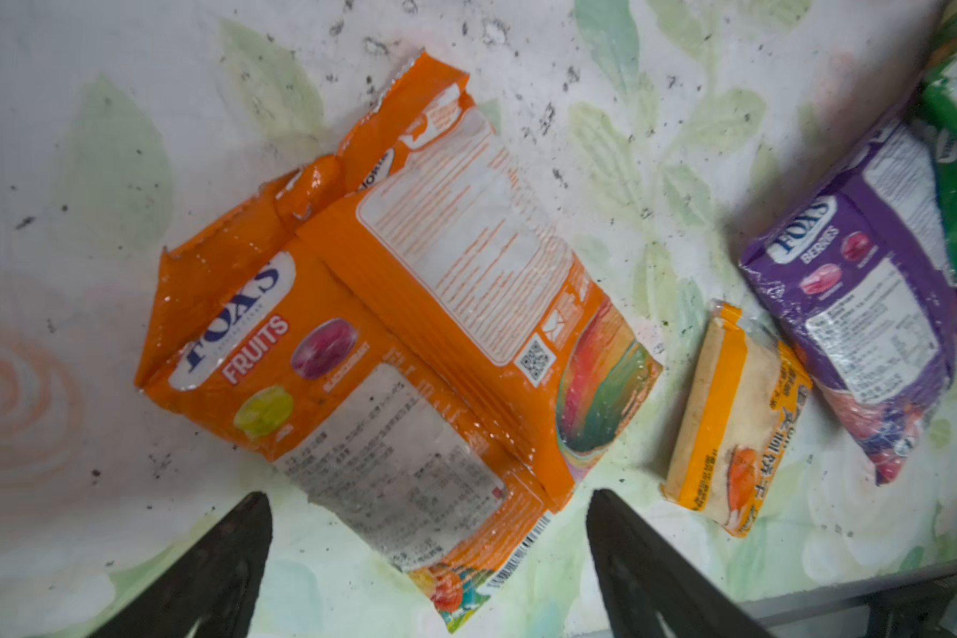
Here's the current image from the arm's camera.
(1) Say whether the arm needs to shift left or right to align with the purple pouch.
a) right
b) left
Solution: a) right
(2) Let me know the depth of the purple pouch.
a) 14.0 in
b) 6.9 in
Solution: b) 6.9 in
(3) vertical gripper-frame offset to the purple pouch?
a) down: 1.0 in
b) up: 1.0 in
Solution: b) up: 1.0 in
